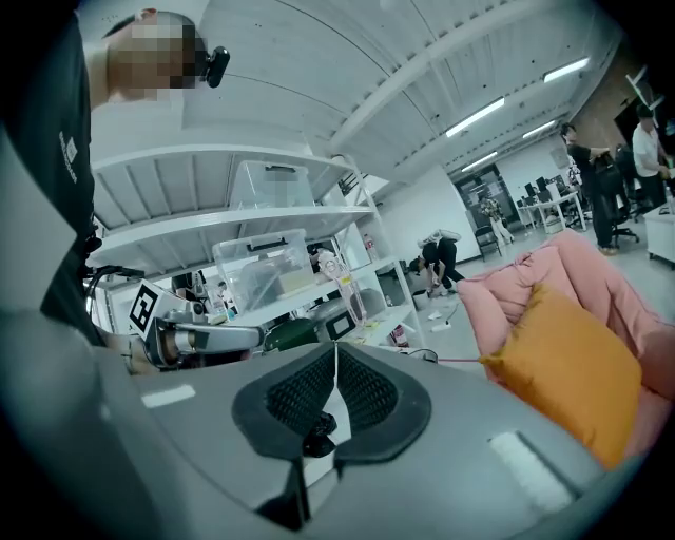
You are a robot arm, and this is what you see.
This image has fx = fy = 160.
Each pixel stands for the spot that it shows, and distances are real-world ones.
Measure the point at x=314, y=130 to the point at x=282, y=146, straight line.
Answer:
I get 2.1 ft.
I'm wondering how far the point at x=335, y=131 is from the point at x=449, y=303.
Answer:
Best guess: 9.9 ft.
What depth does the camera see the point at x=309, y=150 at?
Answer:
Estimated at 5.5 ft.
Checking: how far is the point at x=309, y=150 from the point at x=354, y=240?
Answer:
Around 4.1 ft, point to point.
Which one is farther, camera-wise: the point at x=282, y=146 or the point at x=449, y=303?
Answer:
The point at x=449, y=303 is further away.
distance camera the point at x=314, y=130
Answer:
Around 5.8 ft.
i need the depth for the point at x=386, y=312
Answer:
Estimated at 4.0 ft.
What is the depth value of the point at x=354, y=240?
Answer:
Approximately 5.3 ft.
